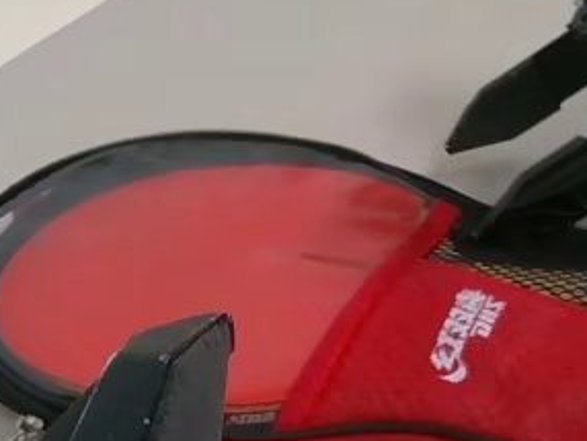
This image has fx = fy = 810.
The spot at column 497, row 97 lies at roughly 34.0 centimetres from the camera.
In camera coordinates, the spot at column 310, row 177 has a depth of 35.6 centimetres.
Between the spot at column 54, row 46 and the spot at column 438, row 183, the one that lies farther from the camera is the spot at column 54, row 46.
The segment joining the spot at column 54, row 46 and the spot at column 419, row 298 has a length of 36.0 centimetres.
Relative to the camera, the spot at column 429, row 335 sits at a depth of 25.5 centimetres.
The picture puts the spot at column 33, row 403 at a depth of 26.0 centimetres.
The spot at column 419, row 298 is at a depth of 27.0 centimetres.
